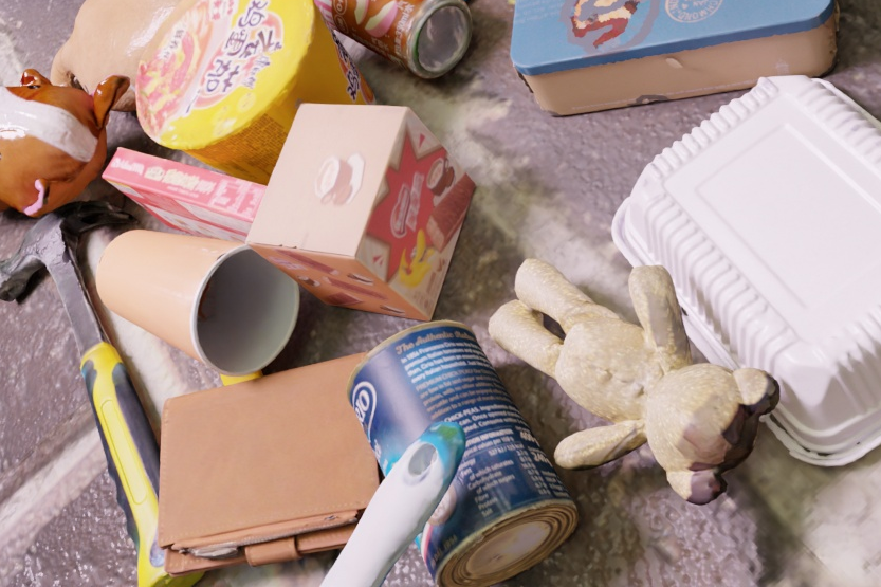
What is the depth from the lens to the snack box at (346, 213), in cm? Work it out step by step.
Edges: (402, 106), (334, 305)
Real span across the view ≈ 12.2 cm
Span in pixels = √((402 − 334)² + (305 − 106)²) = 210 px
Focal length ≈ 970 px
Distance = focal length × real span ÷ span in pixels = 970 × 12.2 ÷ 210 = 56.4 cm
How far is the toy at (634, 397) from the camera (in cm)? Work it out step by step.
Edges: (526, 260), (714, 499)
Real span across the view ≈ 14.6 cm
Span in pixels = √((714 − 526)² + (499 − 260)²) = 304 px
Distance = focal length × real span ÷ span in pixels = 970 × 14.6 ÷ 304 = 46.6 cm
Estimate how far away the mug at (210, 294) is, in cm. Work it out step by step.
Edges: (109, 243), (286, 345)
Real span across the view ≈ 12.6 cm
Span in pixels = √((286 − 109)² + (345 − 243)²) = 204 px
Distance = focal length × real span ÷ span in pixels = 970 × 12.6 ÷ 204 = 59.9 cm
